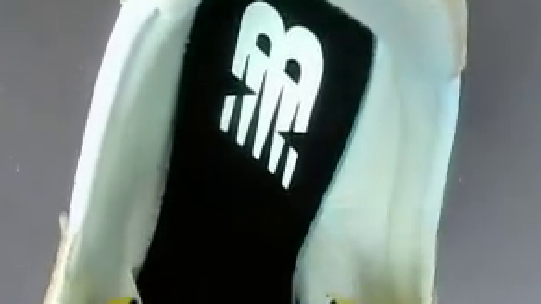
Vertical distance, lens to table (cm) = 16
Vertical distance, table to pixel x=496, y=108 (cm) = 0
